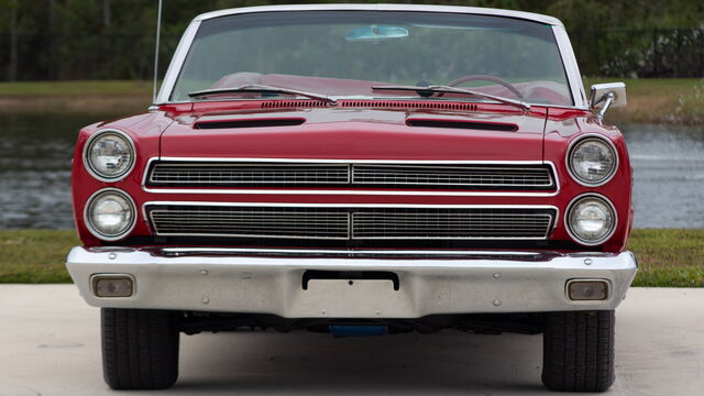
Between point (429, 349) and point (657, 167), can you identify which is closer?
point (429, 349)

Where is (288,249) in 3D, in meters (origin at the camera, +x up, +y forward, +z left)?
(-0.18, 10.19, 0.22)

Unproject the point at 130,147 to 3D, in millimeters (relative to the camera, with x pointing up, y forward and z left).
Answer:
(175, 10305, 775)

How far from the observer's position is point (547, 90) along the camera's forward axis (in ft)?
40.3

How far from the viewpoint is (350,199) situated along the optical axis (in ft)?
33.1

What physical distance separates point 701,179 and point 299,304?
114ft

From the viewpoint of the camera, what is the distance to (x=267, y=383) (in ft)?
38.1

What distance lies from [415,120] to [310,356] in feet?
8.36

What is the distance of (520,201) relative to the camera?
10117 mm

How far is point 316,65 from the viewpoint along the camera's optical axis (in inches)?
501

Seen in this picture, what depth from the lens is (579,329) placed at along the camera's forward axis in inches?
424

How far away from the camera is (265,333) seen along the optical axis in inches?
563

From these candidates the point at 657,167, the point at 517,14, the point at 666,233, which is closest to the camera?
the point at 517,14

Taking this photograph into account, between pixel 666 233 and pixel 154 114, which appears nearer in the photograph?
pixel 154 114

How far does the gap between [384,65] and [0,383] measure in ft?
7.79

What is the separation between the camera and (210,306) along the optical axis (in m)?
10.1

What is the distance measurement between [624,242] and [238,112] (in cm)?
169

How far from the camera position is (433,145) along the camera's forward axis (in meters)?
10.1

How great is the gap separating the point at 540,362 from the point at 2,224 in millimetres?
21442

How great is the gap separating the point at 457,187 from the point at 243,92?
6.91 ft

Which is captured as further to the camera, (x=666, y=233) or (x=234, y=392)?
(x=666, y=233)

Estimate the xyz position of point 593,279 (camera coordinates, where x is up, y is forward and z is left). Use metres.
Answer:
(-0.28, 10.02, -0.82)

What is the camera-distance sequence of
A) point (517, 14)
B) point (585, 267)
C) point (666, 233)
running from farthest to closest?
point (666, 233) → point (517, 14) → point (585, 267)
